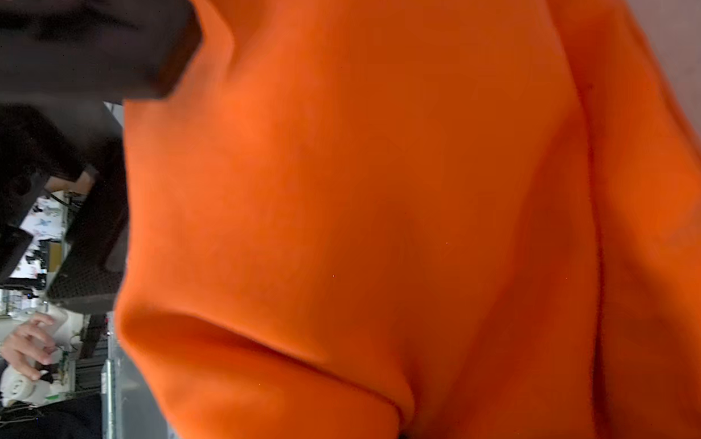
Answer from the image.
Estimate how far from the lens point (297, 98) is. Round it. Answer: 6 cm
camera to point (433, 81) distance pls
Round it. Answer: 7 cm
Taking depth into account, what's the distance between point (455, 91) and point (328, 48)? Round it. Answer: 2 cm
From this vantage point, how far off is point (455, 91)? Round it. Answer: 7 cm
distance from camera to point (156, 106)? Round it. Answer: 7 cm
Compute the depth of point (42, 157) in camera coordinates. Round it. Answer: 15 cm
